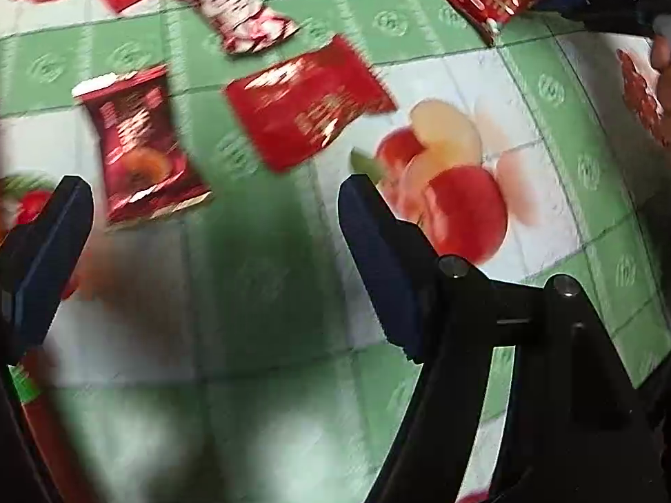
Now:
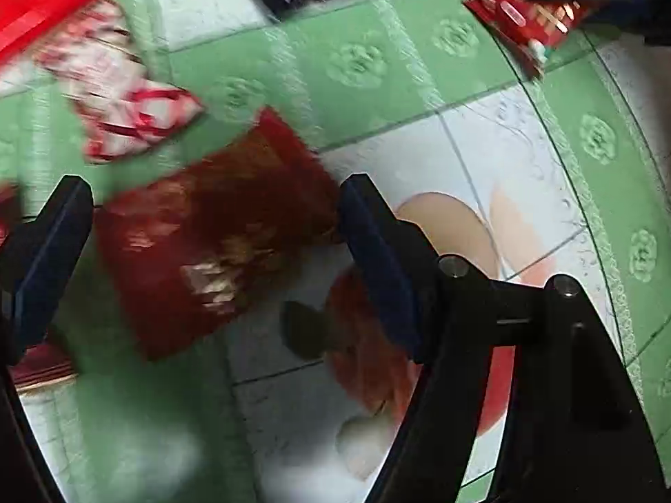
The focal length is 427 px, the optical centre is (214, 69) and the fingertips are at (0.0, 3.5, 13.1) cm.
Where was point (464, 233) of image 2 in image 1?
[457, 126]
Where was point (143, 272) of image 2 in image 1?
[266, 118]
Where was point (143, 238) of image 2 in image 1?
[265, 98]
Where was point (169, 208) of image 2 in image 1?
[281, 82]
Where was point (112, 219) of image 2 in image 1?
[241, 89]
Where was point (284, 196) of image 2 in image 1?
[351, 85]
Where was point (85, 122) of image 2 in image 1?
[218, 32]
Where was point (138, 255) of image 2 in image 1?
[262, 108]
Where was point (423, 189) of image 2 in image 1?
[431, 96]
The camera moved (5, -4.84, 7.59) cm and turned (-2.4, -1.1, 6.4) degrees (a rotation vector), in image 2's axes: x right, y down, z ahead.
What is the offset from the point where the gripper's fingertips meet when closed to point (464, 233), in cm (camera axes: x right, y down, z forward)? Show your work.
Match in image 1: (457, 126)
Lens distortion: too large to triangulate
Estimated depth ~ 11.7 cm
Right of the camera ~ 8.3 cm
Down from the camera ~ 5.5 cm
Offset = (right, down, depth) - fingertips = (8.3, 5.5, 11.7) - (0.0, 3.5, 13.1) = (8.3, 2.0, -1.4) cm
Is that point where the fingertips would close? no
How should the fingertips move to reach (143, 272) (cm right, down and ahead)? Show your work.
Match in image 1: (266, 118)
Lens distortion: too large to triangulate
Estimated depth ~ 11.5 cm
Right of the camera ~ -2.1 cm
Down from the camera ~ 6.0 cm
Offset = (right, down, depth) - fingertips = (-2.1, 6.0, 11.5) - (0.0, 3.5, 13.1) = (-2.1, 2.5, -1.6) cm
Is that point where the fingertips would close? no
